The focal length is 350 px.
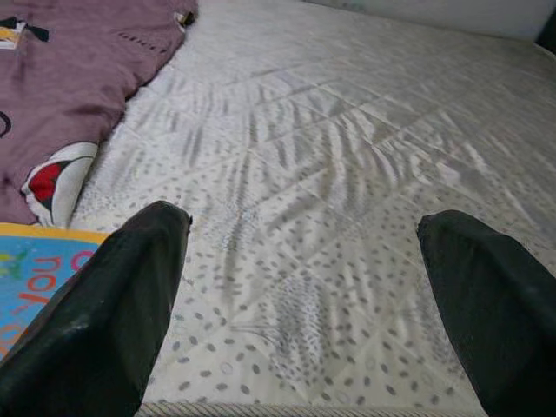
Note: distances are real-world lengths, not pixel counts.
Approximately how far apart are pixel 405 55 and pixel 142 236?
3.600ft

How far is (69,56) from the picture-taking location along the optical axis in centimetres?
58.7

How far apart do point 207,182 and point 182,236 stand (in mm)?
358

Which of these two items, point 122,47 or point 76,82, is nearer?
point 76,82

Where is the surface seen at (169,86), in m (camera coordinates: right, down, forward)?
(-0.190, -0.205, 0.617)

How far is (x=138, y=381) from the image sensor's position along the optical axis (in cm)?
7.0

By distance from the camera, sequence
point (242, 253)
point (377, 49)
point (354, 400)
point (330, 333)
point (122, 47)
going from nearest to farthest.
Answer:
point (354, 400) < point (330, 333) < point (242, 253) < point (122, 47) < point (377, 49)

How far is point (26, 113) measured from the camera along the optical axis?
42.9cm

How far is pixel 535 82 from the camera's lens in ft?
3.356

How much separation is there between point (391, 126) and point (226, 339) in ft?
1.638

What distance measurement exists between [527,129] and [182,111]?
711 millimetres

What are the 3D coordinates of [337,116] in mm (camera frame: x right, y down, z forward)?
(107, -157, 638)

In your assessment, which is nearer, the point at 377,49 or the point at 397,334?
the point at 397,334

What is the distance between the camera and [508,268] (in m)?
0.068

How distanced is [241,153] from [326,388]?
0.324 metres

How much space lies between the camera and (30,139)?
0.394 meters

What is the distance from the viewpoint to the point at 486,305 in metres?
0.072

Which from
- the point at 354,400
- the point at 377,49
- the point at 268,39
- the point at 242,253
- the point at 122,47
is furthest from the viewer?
the point at 377,49

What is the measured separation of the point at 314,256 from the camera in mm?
381

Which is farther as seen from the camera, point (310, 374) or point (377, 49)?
point (377, 49)

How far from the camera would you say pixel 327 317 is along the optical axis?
0.329 m

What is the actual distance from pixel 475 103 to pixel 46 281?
0.880 meters

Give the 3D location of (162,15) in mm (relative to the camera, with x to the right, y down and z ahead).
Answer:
(-267, -435, 812)
